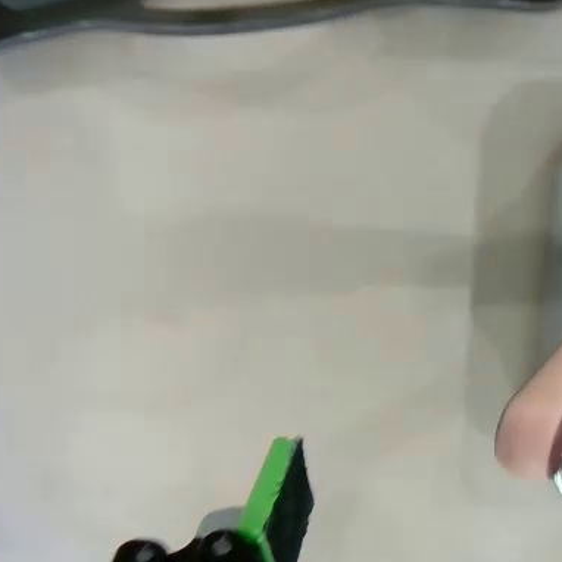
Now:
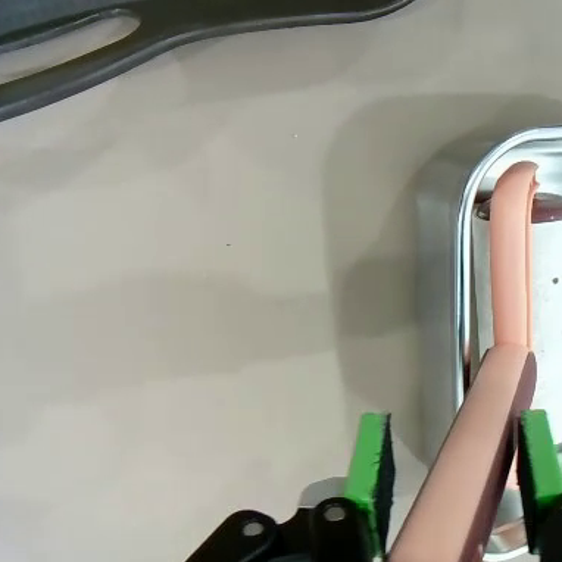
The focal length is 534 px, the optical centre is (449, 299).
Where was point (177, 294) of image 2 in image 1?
[345, 214]
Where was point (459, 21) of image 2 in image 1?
out of view
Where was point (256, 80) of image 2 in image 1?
[439, 48]
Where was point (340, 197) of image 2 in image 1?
[495, 156]
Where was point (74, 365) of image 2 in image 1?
[239, 261]
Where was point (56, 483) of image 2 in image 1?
[191, 368]
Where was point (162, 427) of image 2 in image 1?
[305, 330]
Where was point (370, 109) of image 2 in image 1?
[528, 87]
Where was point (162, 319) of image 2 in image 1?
[328, 233]
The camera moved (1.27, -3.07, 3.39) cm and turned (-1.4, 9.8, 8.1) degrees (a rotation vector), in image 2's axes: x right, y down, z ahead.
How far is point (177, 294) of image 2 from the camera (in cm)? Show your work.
In image 1: (345, 214)
Lens distortion: too large to triangulate
Depth by eye ≈ 17.8 cm
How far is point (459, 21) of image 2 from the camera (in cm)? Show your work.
In image 1: out of view, so can't triangulate
Depth by eye ≈ 19.5 cm
